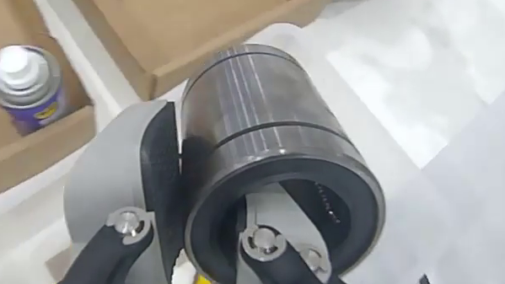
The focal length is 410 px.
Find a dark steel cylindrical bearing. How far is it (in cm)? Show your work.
Location: (259, 126)
Opposite edges: (183, 175), (358, 151)
Span in pixels = sqrt((358 - 183)^2 + (175 - 151)^2) = 177 px
True span: about 4.9 cm
Distance = focal length * true span / span in pixels = 410 * 4.9 / 177 = 11.4 cm
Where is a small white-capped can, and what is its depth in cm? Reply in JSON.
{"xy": [26, 77], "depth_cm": 23.7}
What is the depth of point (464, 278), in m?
1.09
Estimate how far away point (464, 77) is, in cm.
44.7
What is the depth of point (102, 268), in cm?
8.6
